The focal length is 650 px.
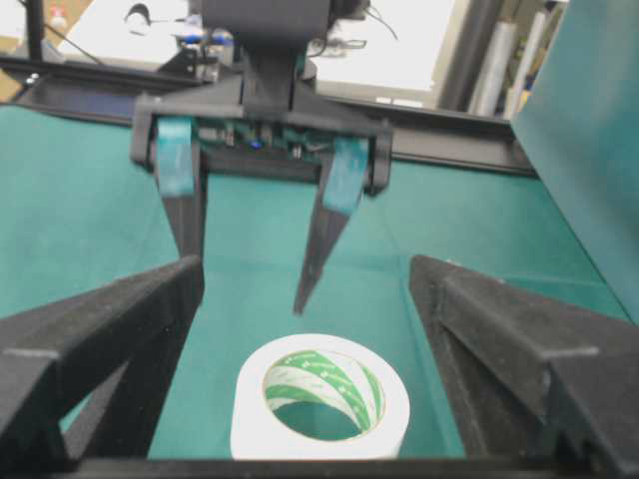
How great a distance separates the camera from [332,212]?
310mm

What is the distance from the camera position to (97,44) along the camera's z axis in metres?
1.167

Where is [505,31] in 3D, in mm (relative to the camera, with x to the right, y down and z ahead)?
(818, -936, 2788)

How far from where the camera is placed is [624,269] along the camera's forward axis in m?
0.633

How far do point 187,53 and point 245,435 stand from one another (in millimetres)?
703

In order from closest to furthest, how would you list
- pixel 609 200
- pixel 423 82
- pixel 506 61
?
pixel 609 200, pixel 423 82, pixel 506 61

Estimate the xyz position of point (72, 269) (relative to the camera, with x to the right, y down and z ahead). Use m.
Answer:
(-0.199, 0.017, 0.532)

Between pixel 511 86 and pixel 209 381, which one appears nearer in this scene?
pixel 209 381

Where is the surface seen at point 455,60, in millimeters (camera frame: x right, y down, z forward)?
(618, -831, 2858)

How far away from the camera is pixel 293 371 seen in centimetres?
41.2

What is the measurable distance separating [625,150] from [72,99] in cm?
64.3

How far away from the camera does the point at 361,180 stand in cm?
31.1

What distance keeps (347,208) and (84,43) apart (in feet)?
3.325

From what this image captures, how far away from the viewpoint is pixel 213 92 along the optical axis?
30.4cm

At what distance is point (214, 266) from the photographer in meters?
0.567

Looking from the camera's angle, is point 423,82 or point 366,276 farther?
point 423,82

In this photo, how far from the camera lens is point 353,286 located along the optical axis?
0.580 metres

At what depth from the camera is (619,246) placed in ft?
2.125

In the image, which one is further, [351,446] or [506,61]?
[506,61]

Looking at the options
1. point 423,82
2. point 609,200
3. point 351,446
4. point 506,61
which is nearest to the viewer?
point 351,446

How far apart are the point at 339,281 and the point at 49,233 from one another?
0.259 m

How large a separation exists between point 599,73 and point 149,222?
52.1cm
